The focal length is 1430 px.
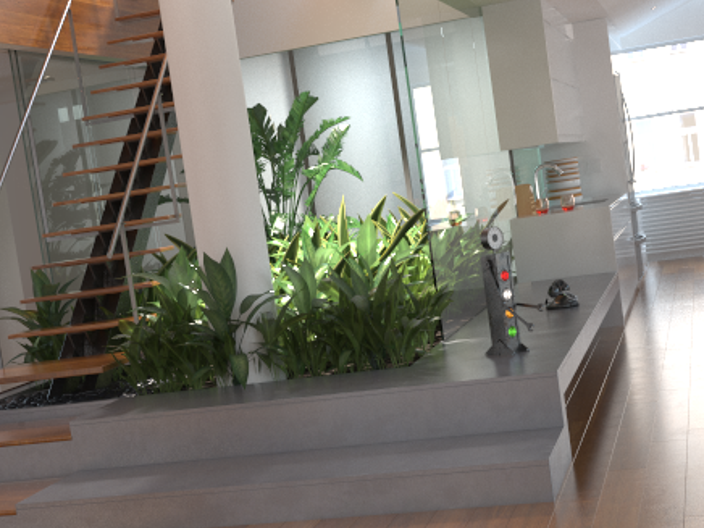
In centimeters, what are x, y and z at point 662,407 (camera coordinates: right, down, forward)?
(140, 65, 656)

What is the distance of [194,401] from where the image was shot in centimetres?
620

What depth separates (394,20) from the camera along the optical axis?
1058 centimetres

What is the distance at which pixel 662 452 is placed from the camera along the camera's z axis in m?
5.60

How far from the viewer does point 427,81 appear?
7544mm

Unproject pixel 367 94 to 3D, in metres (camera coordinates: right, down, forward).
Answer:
(0.11, -1.26, 10.77)

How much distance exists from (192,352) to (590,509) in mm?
2259

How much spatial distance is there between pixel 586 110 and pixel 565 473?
7.17 meters

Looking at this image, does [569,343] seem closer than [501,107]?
Yes

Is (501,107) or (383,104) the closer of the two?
(501,107)

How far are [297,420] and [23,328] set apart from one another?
5.55 m

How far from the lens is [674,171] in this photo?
1473 cm

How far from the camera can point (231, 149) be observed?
653 centimetres

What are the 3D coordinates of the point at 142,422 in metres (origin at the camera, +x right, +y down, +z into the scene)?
(-0.89, 0.67, 6.02)

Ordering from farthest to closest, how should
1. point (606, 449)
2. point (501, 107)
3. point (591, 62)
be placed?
point (591, 62)
point (501, 107)
point (606, 449)

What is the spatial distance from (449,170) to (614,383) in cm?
146

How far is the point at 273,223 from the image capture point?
30.6 feet

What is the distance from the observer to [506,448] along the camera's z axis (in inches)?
210

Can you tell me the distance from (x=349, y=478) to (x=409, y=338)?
129cm

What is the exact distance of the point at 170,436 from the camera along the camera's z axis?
5997 mm

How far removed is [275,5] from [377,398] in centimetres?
562

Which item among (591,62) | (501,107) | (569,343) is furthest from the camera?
(591,62)

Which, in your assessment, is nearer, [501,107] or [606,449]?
[606,449]
